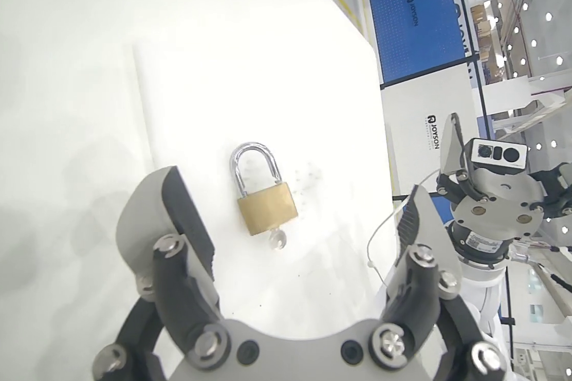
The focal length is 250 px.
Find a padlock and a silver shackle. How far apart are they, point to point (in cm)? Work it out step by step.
Padlock: pixel (268, 208), depth ≈ 21.0 cm
Silver shackle: pixel (252, 146), depth ≈ 22.6 cm
Difference across the image ≈ 5.8 cm
Depth difference = 22.6 − 21.0 = 1.6 cm
Straight-line distance = √(difference across the image² + depth difference²) = √(5.8² + 1.6²) = 6.0 cm
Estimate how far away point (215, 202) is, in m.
0.19
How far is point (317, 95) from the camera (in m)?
0.36
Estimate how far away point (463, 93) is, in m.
2.92
